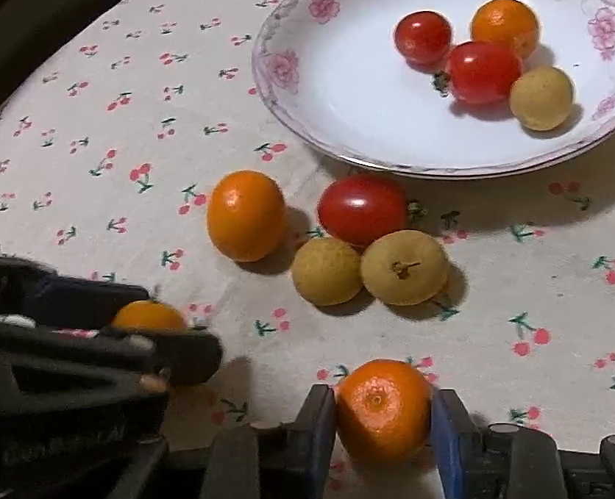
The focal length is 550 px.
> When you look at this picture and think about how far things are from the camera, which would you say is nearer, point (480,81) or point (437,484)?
point (437,484)
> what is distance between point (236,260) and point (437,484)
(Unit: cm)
approximately 12.2 cm
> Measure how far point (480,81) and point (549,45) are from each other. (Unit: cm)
approximately 6.7 cm
